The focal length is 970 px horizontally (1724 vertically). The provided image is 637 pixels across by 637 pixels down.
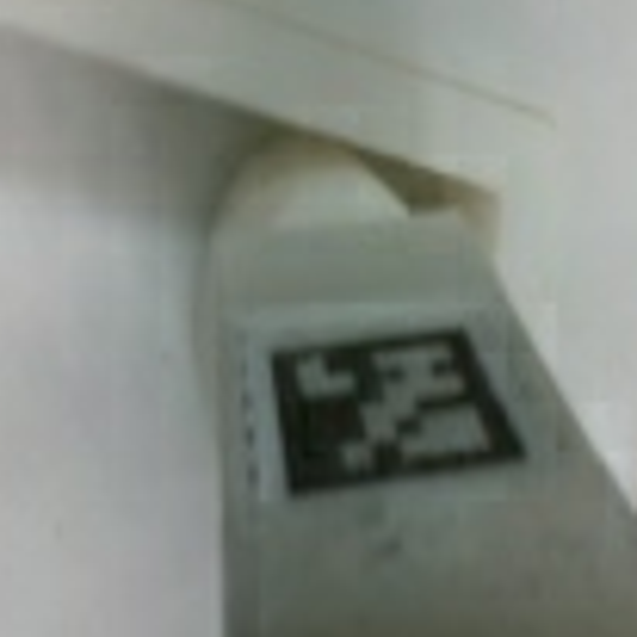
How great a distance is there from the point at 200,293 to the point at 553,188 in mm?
54

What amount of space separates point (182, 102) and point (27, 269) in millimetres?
26

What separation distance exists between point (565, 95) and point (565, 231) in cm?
1.1

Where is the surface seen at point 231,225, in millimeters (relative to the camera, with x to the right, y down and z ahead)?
(-12, -7, 138)

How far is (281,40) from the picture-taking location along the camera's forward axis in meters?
0.121

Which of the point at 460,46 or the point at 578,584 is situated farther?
the point at 460,46

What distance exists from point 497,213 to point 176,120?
48 millimetres

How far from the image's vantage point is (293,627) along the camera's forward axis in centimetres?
6.8

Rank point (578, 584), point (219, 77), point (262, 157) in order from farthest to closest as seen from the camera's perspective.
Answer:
point (262, 157) → point (219, 77) → point (578, 584)

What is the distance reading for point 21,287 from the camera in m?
0.144

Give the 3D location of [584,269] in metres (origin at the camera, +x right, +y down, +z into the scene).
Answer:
(0.037, -0.004, 0.133)

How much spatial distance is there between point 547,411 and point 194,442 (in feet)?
0.258

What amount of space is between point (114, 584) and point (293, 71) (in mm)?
58

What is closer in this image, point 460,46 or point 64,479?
point 460,46

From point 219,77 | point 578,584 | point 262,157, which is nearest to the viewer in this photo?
point 578,584

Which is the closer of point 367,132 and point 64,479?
point 367,132

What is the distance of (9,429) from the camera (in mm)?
147

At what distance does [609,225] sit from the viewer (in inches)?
5.24

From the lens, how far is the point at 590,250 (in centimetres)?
13.3

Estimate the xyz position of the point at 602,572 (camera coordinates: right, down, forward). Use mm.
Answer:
(21, 10, 71)

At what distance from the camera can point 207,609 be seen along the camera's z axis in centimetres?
15.6

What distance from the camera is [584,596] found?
0.069 metres

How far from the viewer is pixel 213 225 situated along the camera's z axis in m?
0.148
